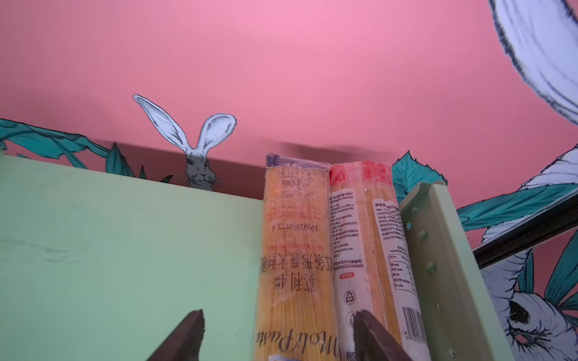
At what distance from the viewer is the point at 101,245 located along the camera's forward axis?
0.21 metres

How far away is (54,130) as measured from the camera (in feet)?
1.37

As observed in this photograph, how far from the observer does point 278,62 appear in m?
0.31

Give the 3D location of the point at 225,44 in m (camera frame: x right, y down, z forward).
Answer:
(-0.084, -0.164, 0.296)

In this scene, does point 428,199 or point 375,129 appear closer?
point 428,199

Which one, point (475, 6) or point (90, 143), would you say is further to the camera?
point (90, 143)

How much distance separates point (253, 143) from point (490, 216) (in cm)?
49.1

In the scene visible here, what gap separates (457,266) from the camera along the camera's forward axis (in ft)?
0.53

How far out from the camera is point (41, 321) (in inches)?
6.71

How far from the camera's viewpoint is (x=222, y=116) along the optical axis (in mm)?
370

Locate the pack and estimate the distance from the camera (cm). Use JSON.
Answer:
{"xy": [292, 246], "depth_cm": 20.2}

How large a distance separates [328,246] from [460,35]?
26.8cm

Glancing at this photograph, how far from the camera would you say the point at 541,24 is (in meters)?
0.26

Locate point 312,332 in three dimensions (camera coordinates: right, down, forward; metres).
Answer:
(0.017, 0.104, 0.158)

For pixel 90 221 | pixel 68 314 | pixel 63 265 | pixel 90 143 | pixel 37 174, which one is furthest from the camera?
pixel 90 143

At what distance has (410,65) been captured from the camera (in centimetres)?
29.6

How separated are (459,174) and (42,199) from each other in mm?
596

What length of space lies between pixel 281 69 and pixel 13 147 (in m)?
0.61
